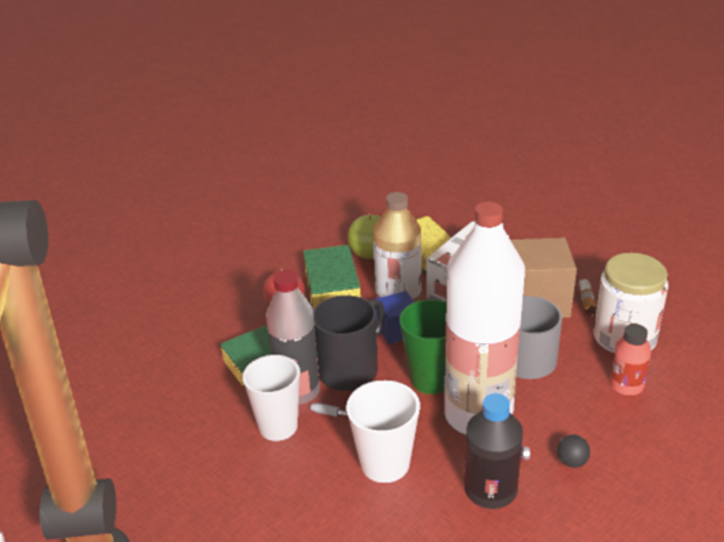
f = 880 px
Is the mug @ (348,352) farther from the camera than the bottle @ (481,317), or is it the other way around?
the mug

Is the surface at (51,353) farther from the camera than the cup @ (383,413), or is it the other way around?
the cup @ (383,413)

Is the surface at (227,503) farther from the camera than the surface at (251,334), or is it the other way around?
the surface at (251,334)

I'd like the distance from the camera to the surface at (652,315). I need it in cm.
116.1 cm

What distance is the surface at (453,416) from the camera at? I need it in cm.
110.5 cm

Quick one: depth of the surface at (618,278)? I need it in cm.
115.2 cm

